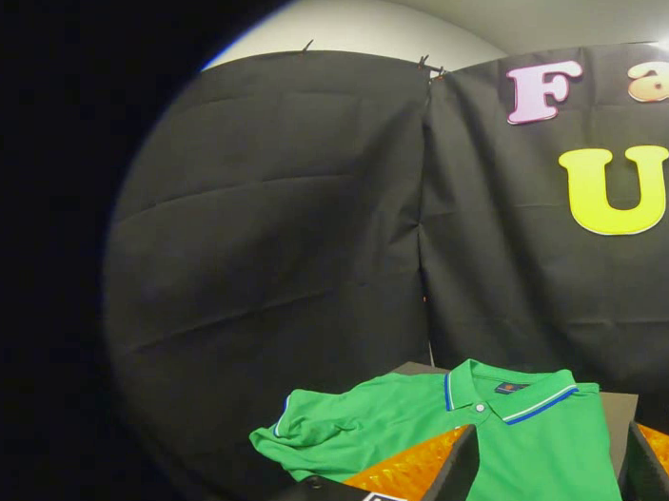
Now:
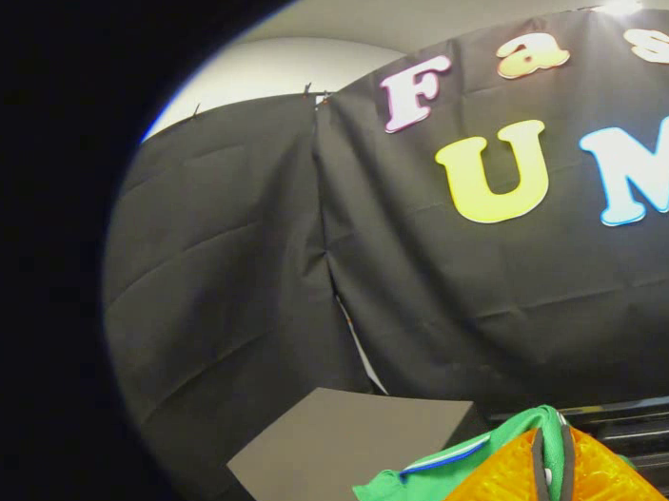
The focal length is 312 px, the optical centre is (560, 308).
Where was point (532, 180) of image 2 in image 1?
[651, 203]
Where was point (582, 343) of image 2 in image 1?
[662, 365]
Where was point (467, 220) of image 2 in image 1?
[581, 226]
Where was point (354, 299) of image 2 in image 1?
[437, 281]
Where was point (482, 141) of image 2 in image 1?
[608, 154]
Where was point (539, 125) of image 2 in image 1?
[664, 153]
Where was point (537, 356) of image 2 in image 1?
[614, 370]
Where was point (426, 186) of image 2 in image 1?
[543, 185]
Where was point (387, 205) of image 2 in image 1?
[498, 195]
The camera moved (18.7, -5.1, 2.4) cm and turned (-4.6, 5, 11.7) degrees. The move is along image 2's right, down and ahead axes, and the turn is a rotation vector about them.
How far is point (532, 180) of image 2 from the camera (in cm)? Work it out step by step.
Match in image 1: (651, 203)
Lens distortion: too large to triangulate
Depth ~ 78.7 cm
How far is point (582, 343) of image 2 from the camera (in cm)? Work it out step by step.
Match in image 1: (662, 365)
Lens distortion: too large to triangulate
Depth ~ 88.8 cm
